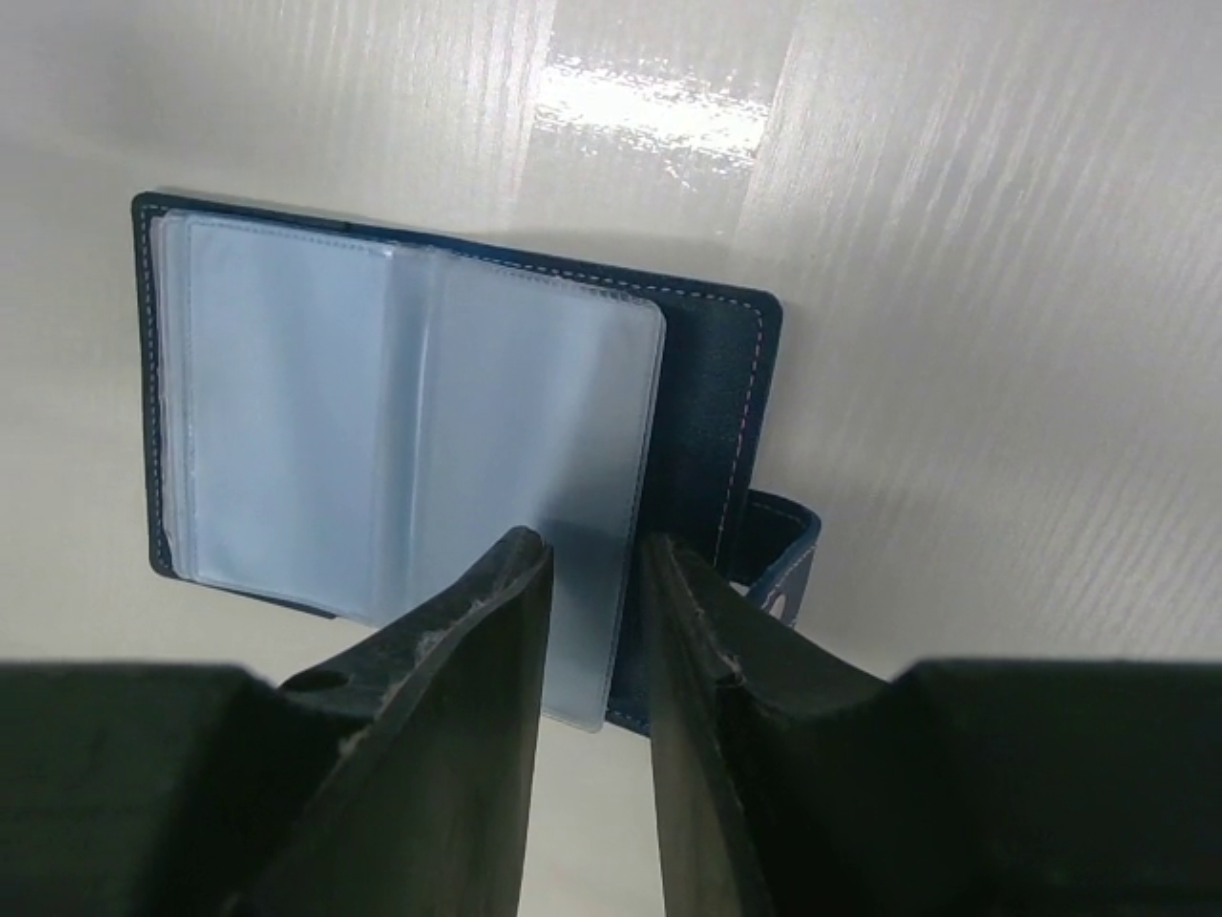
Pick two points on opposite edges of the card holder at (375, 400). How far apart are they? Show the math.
Physical span: about 17.0 cm
Edge pixels: (145, 417), (817, 534)
Span in the image = sqrt((817 - 145)^2 + (534 - 417)^2) = 682 px
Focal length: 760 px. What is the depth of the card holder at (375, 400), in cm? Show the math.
Depth = focal length * physical span / span in the image = 760 * 17.0 / 682 = 18.9 cm
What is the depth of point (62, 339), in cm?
20.2
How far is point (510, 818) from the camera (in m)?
0.101
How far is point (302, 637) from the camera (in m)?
0.215
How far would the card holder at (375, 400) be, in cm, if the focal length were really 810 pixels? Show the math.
Depth = focal length * physical span / span in the image = 810 * 17.0 / 682 = 20.2 cm
